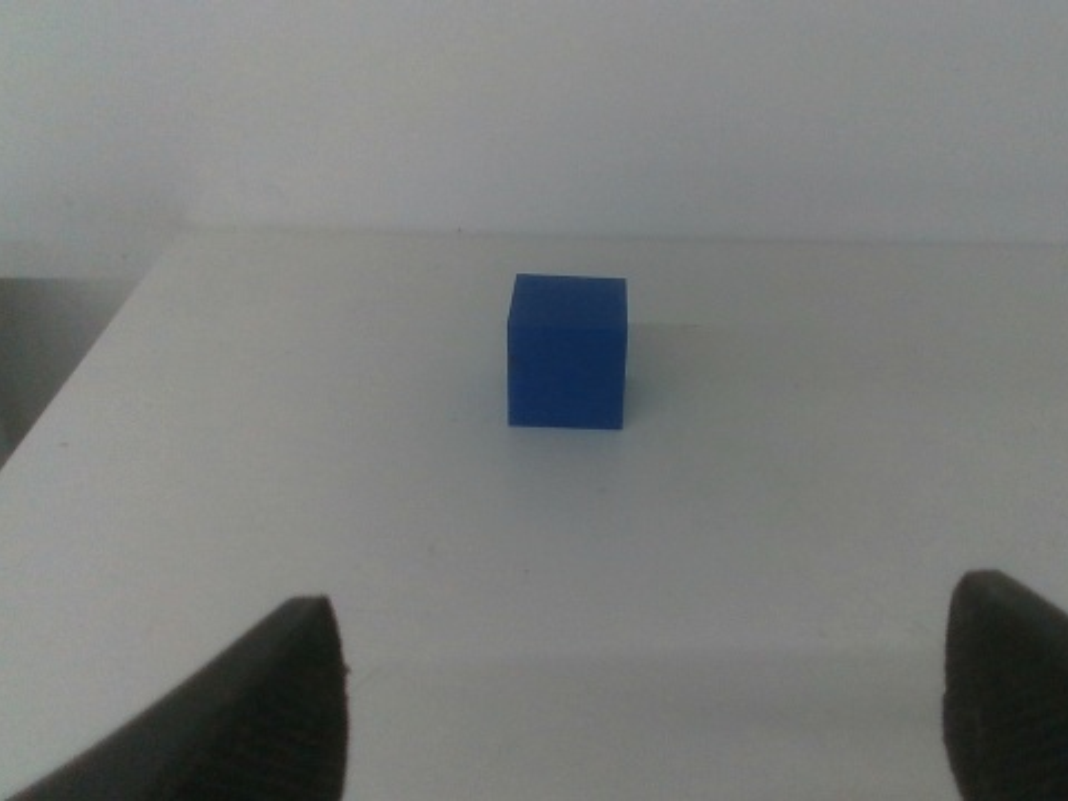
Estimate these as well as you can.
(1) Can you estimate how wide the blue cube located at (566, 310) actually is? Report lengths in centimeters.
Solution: 4.8
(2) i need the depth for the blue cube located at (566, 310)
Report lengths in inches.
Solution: 16.7
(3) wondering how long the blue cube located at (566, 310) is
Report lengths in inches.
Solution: 2.6
